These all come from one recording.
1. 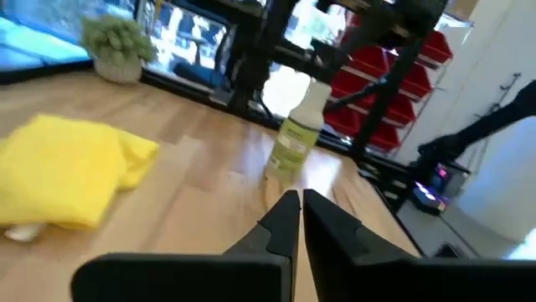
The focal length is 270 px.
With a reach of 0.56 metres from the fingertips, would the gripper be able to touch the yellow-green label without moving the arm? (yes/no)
yes

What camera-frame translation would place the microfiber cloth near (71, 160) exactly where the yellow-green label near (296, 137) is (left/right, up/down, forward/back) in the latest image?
0.250 metres to the right / 0.035 metres up / 0.196 metres forward

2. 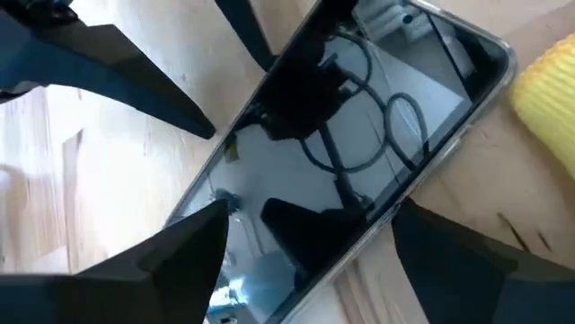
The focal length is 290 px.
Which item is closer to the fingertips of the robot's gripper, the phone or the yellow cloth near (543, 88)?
the phone

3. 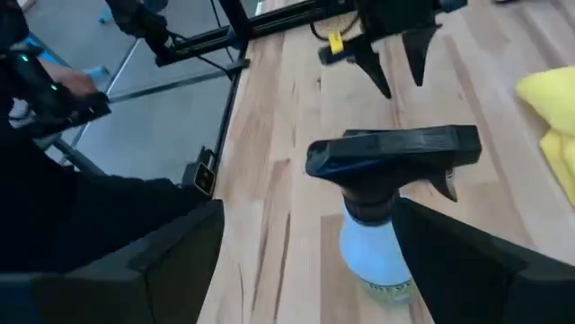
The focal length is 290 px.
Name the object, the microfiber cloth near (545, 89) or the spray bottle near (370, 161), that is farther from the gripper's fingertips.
the microfiber cloth

